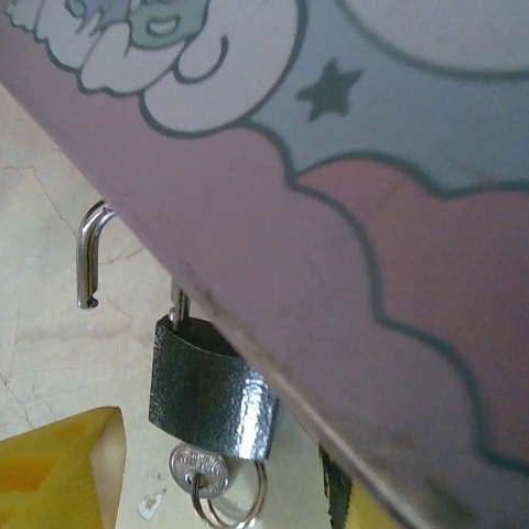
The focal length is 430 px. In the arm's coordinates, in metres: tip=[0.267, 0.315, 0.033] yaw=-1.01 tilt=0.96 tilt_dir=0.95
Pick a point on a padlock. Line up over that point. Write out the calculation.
Padlock: pixel (211, 390)
Going straight down, the gripper lands at: (225, 427)
Error right in the picture ≈ 0.000 m
Error up in the picture ≈ 0.007 m
Picture right, in the arm's axes = (cos(yaw), sin(yaw)) = (cos(-1.01), sin(-1.01)) = (0.532, -0.847)
Picture up, in the arm's axes = (-sin(yaw), cos(yaw)) = (0.847, 0.532)
Move = error right × picture right + error up × picture up = 0.000 × (0.532, -0.847) + 0.007 × (0.847, 0.532) = (0.006, 0.004) m
New position = tip + move = (0.267, 0.315) + (0.006, 0.004) = (0.273, 0.319) m
Distance to move = √(0.006² + 0.004²) = 0.007 m
Lined up to begin with (within 0.02 m)? 0.007 < 0.02, so yes
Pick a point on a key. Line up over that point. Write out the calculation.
Key: pixel (201, 470)
Going straight down, the gripper lands at: (225, 427)
Error right in the picture ≈ -0.016 m
Error up in the picture ≈ -0.009 m
Picture right, in the arm's axes = (cos(yaw), sin(yaw)) = (cos(-1.01), sin(-1.01)) = (0.532, -0.847)
Picture up, in the arm's axes = (-sin(yaw), cos(yaw)) = (0.847, 0.532)
Move = error right × picture right + error up × picture up = -0.016 × (0.532, -0.847) + (-0.009) × (0.847, 0.532) = (-0.016, 0.009) m
New position = tip + move = (0.267, 0.315) + (-0.016, 0.009) = (0.251, 0.324) m
Distance to move = √((-0.016)² + 0.009²) = 0.018 m
Lined up to begin with (within 0.02 m)? 0.018 < 0.02, so yes
